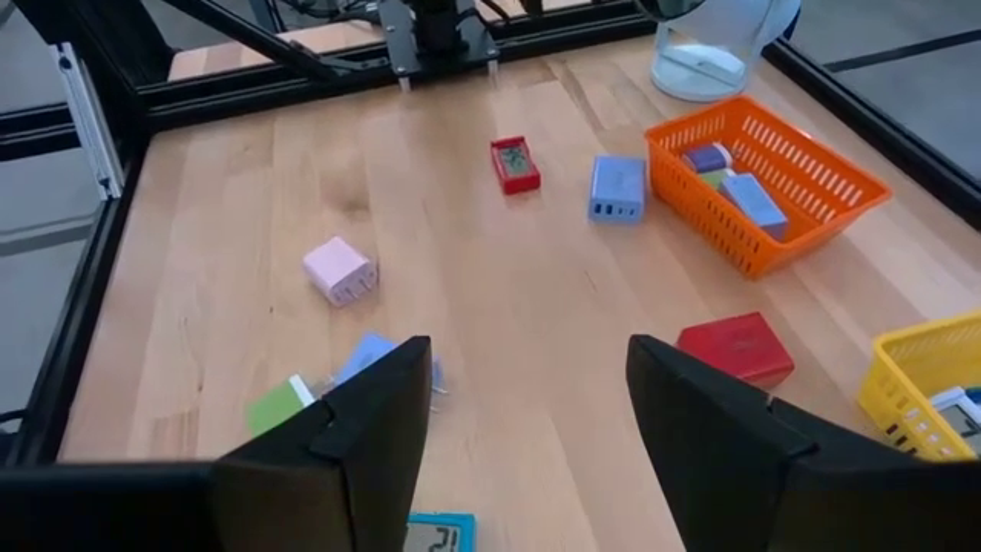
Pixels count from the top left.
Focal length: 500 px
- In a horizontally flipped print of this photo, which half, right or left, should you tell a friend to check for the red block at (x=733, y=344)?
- Left.
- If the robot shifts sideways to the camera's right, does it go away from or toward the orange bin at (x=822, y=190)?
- Toward.
